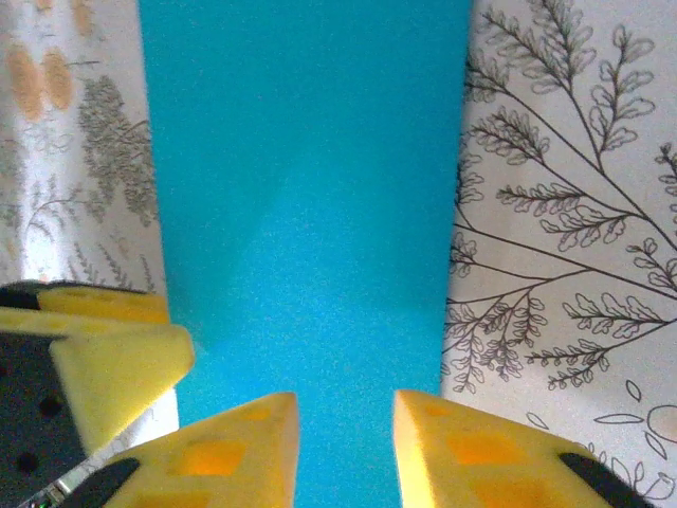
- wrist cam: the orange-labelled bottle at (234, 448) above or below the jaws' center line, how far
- orange-labelled bottle not visible
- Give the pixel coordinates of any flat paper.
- (306, 191)
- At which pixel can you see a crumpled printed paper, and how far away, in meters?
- crumpled printed paper not visible
